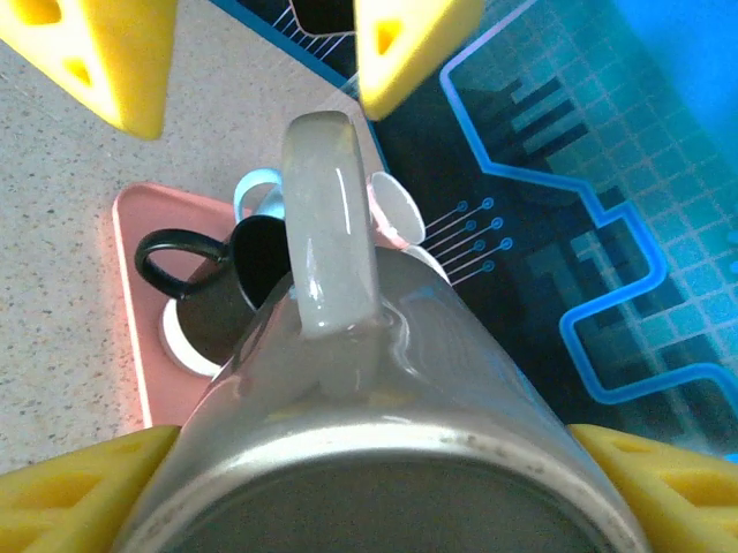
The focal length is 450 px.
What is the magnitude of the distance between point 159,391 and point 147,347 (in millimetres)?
31

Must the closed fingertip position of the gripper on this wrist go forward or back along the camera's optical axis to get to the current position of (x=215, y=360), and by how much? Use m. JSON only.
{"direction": "forward", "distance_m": 0.201}

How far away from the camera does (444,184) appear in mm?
758

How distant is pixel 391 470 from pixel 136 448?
0.048 m

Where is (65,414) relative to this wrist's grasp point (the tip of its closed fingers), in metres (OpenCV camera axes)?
(-0.172, 0.040, 0.156)

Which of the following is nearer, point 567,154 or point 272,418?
point 272,418

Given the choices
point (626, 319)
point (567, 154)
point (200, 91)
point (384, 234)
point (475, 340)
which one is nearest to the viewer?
point (475, 340)

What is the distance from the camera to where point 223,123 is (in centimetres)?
48.4

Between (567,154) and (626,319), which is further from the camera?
(567,154)

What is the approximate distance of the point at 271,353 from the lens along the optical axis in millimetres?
80

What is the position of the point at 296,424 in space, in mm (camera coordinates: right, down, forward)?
(-10, 19, 59)

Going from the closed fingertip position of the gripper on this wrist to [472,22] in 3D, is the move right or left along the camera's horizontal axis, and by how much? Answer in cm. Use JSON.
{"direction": "right", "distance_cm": 1.9}

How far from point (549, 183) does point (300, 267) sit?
0.655 metres

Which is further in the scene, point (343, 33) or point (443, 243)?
point (443, 243)

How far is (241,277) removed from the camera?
0.256m

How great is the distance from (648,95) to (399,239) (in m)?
0.436

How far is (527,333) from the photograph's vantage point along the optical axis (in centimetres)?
65.0

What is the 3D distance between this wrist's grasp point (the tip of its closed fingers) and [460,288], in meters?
0.642

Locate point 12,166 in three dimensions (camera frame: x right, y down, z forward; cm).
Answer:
(-23.1, -7.4, 28.8)

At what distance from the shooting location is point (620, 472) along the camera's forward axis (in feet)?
0.243

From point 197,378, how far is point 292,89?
478 millimetres

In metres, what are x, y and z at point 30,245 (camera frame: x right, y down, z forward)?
(-0.210, -0.022, 0.275)

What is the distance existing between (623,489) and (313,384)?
0.054 metres

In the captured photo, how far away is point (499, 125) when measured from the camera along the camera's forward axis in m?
0.714

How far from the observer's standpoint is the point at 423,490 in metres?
0.059

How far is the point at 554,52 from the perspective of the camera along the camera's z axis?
675 millimetres

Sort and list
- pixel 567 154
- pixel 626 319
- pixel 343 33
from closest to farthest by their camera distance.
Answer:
pixel 343 33 < pixel 626 319 < pixel 567 154
